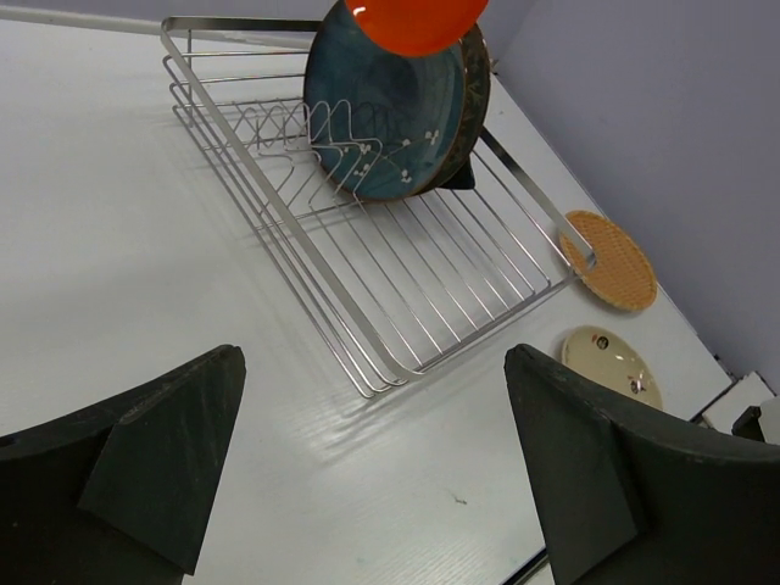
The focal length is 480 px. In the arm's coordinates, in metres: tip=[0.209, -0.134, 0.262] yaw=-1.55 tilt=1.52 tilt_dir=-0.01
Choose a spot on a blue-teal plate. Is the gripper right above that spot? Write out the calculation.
Blue-teal plate: at (384, 110)
Going straight down, the gripper lands at: (241, 513)
Gap right in the image ≈ 0.062 m
Gap up in the image ≈ 0.374 m
Image right, in the arm's axes = (cos(yaw), sin(yaw)) = (cos(-1.55), sin(-1.55)) = (0.021, -1.000)
Image up, in the arm's axes = (-sin(yaw), cos(yaw)) = (1.000, 0.021)
Move = gap right · image right + gap up · image up = 0.062 · (0.021, -1.000) + 0.374 · (1.000, 0.021) = (0.375, -0.054) m
Goal = tip + move = (0.209, -0.134) + (0.375, -0.054) = (0.584, -0.188) m
Distance to move = √(0.375² + (-0.054)²) = 0.379 m
Lined up (within 0.02 m)? 0.379 ≥ 0.02, so no
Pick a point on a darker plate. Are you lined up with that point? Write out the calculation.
Darker plate: at (478, 73)
Going straight down, the gripper lands at: (241, 513)
Gap right in the image ≈ 0.121 m
Gap up in the image ≈ 0.351 m
Image right, in the arm's axes = (cos(yaw), sin(yaw)) = (cos(-1.55), sin(-1.55)) = (0.021, -1.000)
Image up, in the arm's axes = (-sin(yaw), cos(yaw)) = (1.000, 0.021)
Move = gap right · image right + gap up · image up = 0.121 · (0.021, -1.000) + 0.351 · (1.000, 0.021) = (0.354, -0.114) m
Goal = tip + move = (0.209, -0.134) + (0.354, -0.114) = (0.563, -0.248) m
Distance to move = √(0.354² + (-0.114)²) = 0.372 m
Lined up (within 0.02 m)? 0.372 ≥ 0.02, so no
